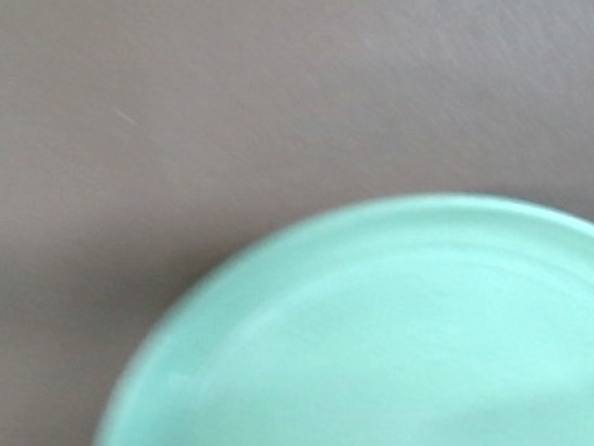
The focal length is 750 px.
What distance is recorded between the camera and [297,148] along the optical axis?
216mm

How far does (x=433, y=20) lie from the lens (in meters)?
0.210

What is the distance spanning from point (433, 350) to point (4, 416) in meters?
0.132

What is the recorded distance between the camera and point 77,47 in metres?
0.218

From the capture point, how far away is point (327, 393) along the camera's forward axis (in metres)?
0.216

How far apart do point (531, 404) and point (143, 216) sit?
0.126 metres

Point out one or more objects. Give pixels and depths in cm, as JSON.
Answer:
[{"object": "pale green plate", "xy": [552, 400], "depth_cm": 21.0}]

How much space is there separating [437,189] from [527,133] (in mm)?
30

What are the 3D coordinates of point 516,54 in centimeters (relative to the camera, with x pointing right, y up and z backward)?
(6.1, 4.7, -20.8)

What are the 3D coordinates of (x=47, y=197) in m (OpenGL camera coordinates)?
(-0.071, 0.007, -0.223)

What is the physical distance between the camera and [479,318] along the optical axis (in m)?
0.209

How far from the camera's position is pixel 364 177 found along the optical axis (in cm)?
21.5

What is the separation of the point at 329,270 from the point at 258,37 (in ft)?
0.220

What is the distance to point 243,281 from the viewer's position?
0.203 m

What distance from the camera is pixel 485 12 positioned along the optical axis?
0.208 m
